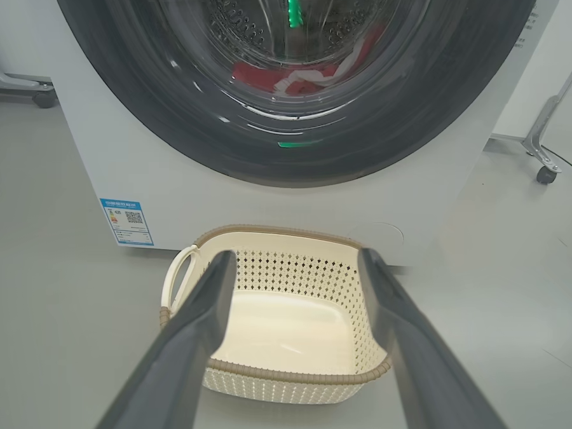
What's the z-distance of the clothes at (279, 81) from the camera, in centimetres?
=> Approximately 43.4 centimetres.
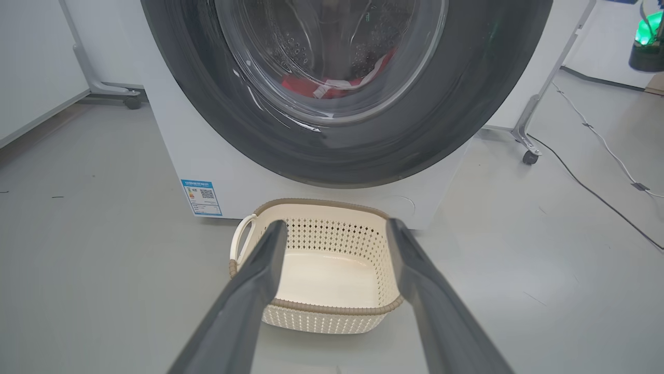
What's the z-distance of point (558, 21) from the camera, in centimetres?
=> Approximately 80.6 centimetres.
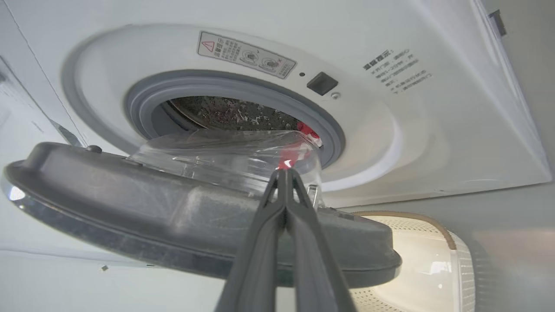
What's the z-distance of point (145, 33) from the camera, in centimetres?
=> Approximately 16.6 centimetres.
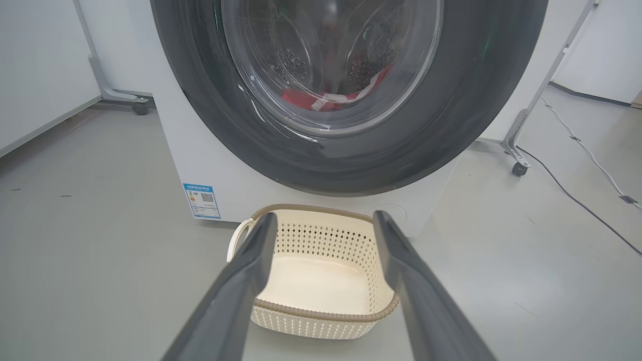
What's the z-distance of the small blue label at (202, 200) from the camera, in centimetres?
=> Approximately 57.0 centimetres.
